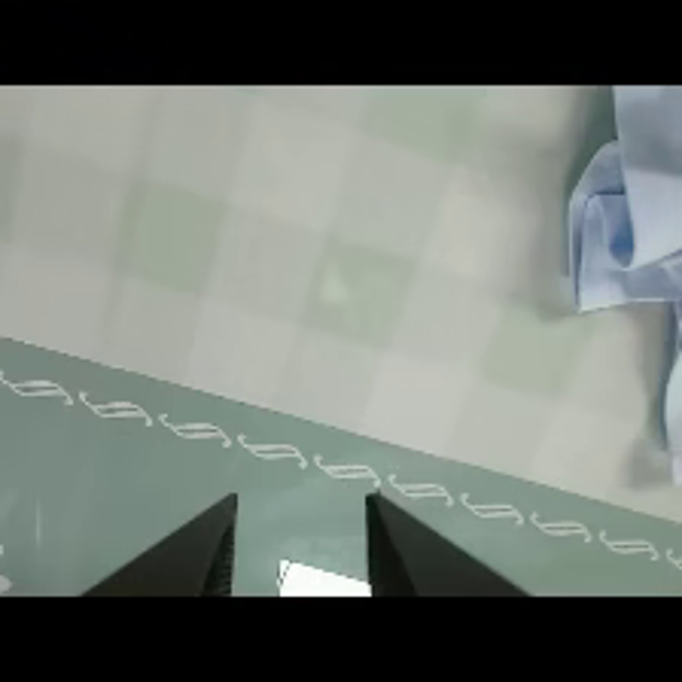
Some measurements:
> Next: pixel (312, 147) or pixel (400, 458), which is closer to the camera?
Pixel (312, 147)
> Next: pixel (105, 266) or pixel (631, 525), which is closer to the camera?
Pixel (105, 266)
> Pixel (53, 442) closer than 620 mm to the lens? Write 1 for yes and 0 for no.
1
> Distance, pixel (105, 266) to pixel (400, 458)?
155 mm
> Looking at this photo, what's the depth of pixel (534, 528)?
336 mm
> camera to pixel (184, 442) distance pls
315 mm
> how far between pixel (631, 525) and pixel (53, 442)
273 mm
